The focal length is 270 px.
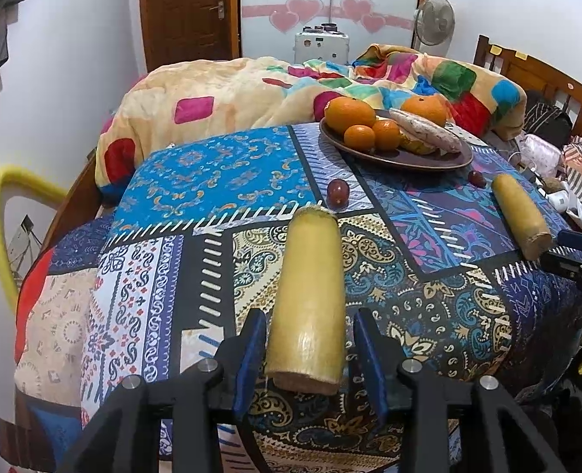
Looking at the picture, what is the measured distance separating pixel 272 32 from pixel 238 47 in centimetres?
27.6

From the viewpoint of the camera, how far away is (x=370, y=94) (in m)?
0.567

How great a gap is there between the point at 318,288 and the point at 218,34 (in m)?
2.713

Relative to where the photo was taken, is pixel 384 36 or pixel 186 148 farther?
pixel 384 36

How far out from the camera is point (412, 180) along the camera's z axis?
0.801 feet

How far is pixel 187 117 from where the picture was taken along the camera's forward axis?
505mm

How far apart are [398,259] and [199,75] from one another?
2.388 feet

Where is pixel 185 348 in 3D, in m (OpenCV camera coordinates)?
(-0.060, 0.061, 0.130)

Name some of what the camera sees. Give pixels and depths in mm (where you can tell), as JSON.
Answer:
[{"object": "colourful blanket", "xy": [233, 96], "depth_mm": 527}, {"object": "patterned table cloth", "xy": [173, 268], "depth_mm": 175}, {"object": "wrapped fruit", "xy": [426, 128], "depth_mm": 253}, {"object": "brown plate", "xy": [401, 158]}]

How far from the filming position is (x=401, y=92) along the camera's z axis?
2.005 ft

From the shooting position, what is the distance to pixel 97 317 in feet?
0.478

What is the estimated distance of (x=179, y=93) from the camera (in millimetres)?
542

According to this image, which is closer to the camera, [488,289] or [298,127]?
[488,289]

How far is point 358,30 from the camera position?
1571 millimetres

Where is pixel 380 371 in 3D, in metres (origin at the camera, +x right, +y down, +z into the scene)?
(0.027, 0.042, 0.071)

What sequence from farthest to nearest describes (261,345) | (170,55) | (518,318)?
(170,55), (518,318), (261,345)

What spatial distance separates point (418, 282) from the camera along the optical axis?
0.155 meters

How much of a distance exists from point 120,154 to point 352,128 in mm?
547
